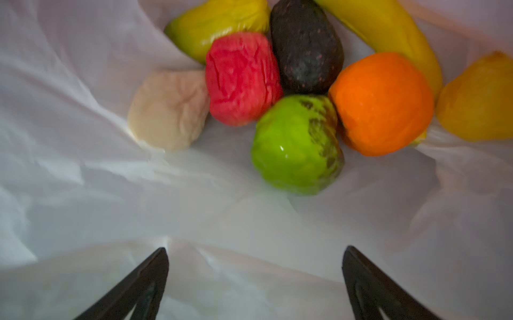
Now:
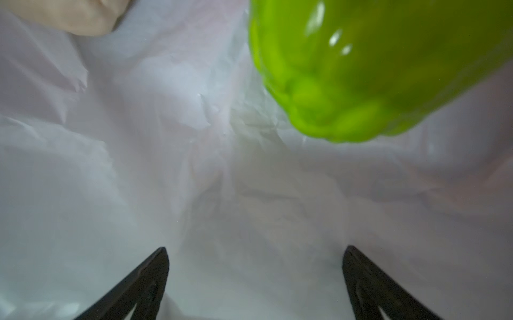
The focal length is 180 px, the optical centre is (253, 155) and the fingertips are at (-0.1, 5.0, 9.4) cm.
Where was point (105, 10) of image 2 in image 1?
[180, 134]
